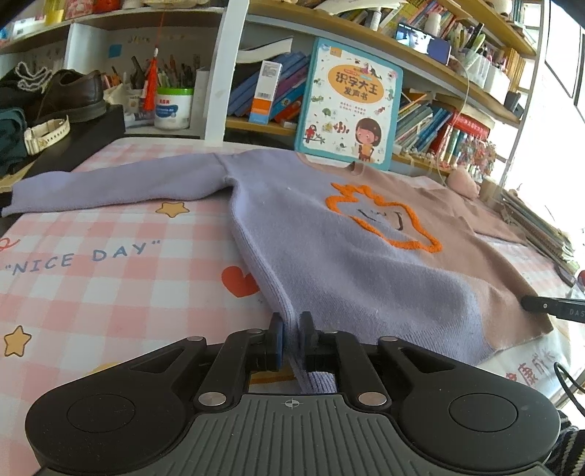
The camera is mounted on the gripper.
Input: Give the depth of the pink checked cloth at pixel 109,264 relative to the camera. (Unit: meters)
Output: 0.175 m
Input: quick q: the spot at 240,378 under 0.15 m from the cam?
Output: Yes
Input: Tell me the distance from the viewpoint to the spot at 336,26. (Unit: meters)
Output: 0.441 m
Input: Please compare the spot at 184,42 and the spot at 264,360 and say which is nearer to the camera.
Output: The spot at 264,360
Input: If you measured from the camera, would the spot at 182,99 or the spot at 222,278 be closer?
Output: The spot at 222,278
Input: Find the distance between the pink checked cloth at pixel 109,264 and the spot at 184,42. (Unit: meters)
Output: 0.752 m
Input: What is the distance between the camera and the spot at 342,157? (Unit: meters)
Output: 0.578 m
